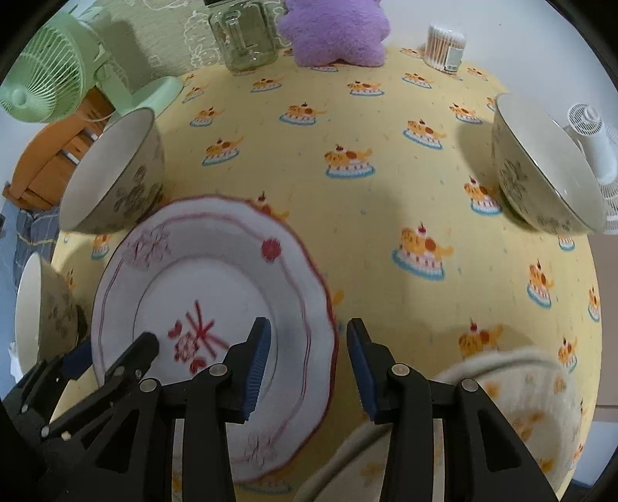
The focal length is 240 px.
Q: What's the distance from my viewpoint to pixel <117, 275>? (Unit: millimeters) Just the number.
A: 134
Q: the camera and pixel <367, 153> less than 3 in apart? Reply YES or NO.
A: NO
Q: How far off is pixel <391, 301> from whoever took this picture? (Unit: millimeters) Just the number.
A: 134
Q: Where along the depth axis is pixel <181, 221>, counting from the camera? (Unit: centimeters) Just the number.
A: 13.8
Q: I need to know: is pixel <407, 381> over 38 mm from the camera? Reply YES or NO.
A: YES
